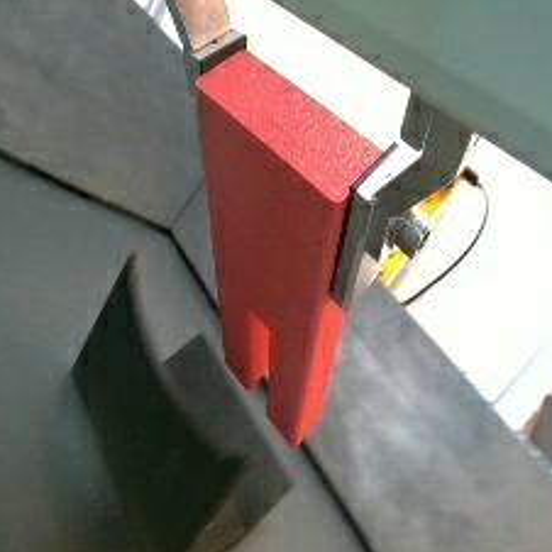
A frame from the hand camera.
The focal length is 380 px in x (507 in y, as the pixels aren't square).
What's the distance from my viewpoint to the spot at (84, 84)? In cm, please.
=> I'd say 41.6 centimeters.
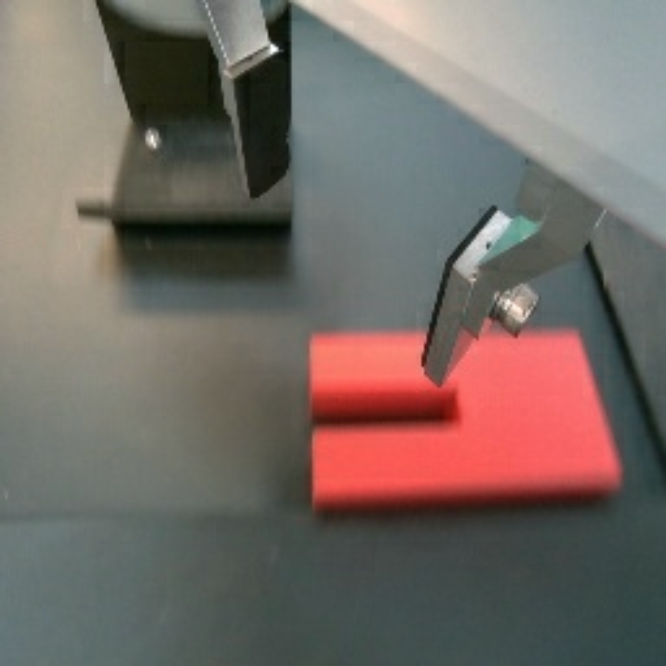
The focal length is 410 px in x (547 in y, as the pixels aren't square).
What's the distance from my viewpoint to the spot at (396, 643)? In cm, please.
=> I'd say 14.8 centimeters.
